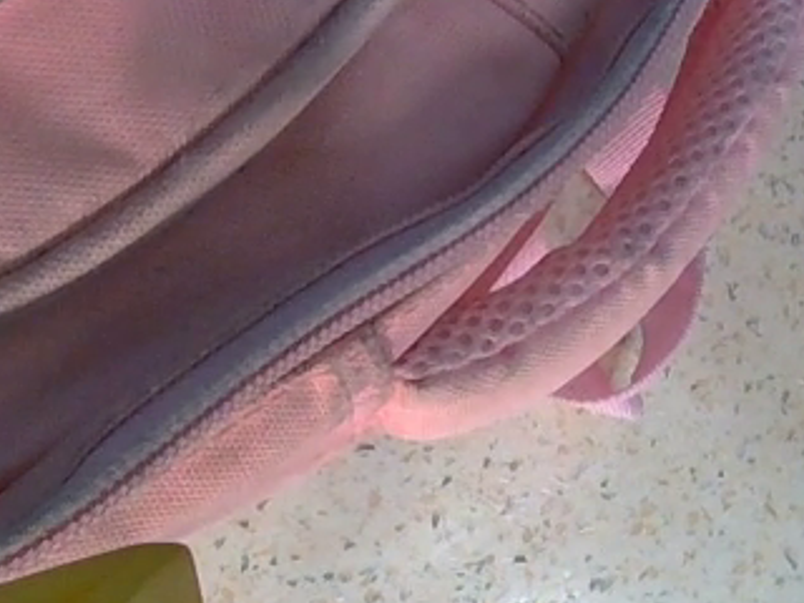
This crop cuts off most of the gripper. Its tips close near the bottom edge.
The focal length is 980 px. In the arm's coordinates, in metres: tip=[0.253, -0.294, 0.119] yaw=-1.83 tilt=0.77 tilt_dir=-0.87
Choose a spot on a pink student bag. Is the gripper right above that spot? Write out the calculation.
Pink student bag: at (69, 94)
Spot straight below the gripper: (240, 486)
Offset right in the picture ~ -0.037 m
Offset up in the picture ~ 0.055 m
Picture right, in the arm's axes = (cos(yaw), sin(yaw)) = (cos(-1.83), sin(-1.83)) = (-0.256, -0.967)
Picture up, in the arm's axes = (-sin(yaw), cos(yaw)) = (0.967, -0.256)
Move = offset right * picture right + offset up * picture up = -0.037 * (-0.256, -0.967) + 0.055 * (0.967, -0.256) = (0.063, 0.022) m
Target = tip + move = (0.253, -0.294) + (0.063, 0.022) = (0.316, -0.272) m
Distance to move = sqrt(0.063**2 + 0.022**2) = 0.067 m
Lined up (within 0.02 m)? 0.067 >= 0.02, so no
